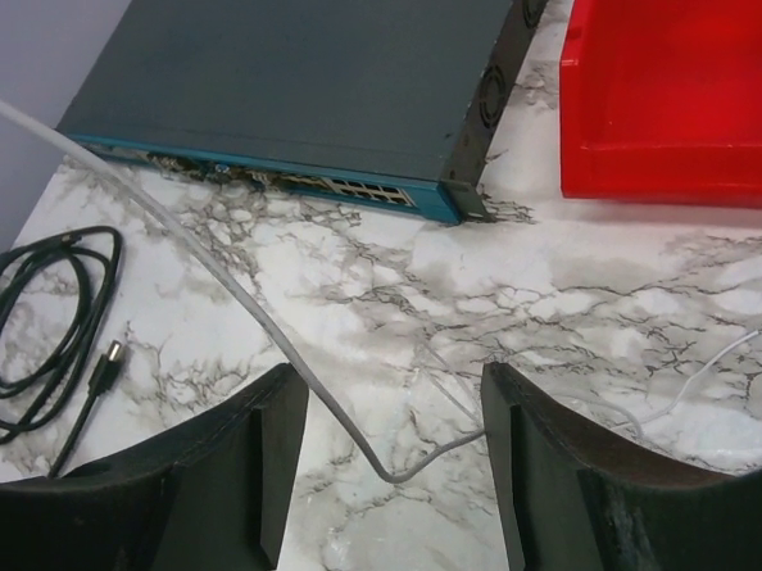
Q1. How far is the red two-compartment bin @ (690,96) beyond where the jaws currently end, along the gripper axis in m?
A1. 0.192 meters

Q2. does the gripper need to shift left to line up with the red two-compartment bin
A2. no

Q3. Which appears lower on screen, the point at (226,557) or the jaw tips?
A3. the point at (226,557)

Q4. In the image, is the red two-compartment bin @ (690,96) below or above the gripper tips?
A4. above

